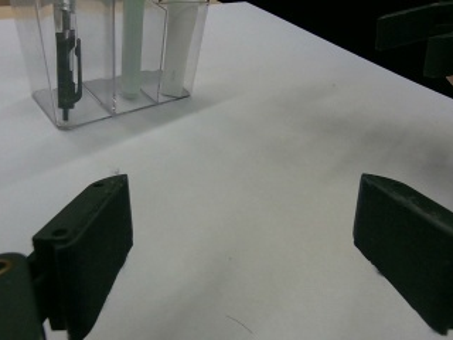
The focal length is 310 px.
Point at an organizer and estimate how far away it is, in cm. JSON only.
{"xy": [109, 50], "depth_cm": 20.7}
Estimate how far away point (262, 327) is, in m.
0.151
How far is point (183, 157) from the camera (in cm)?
23.0
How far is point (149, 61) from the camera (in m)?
0.235
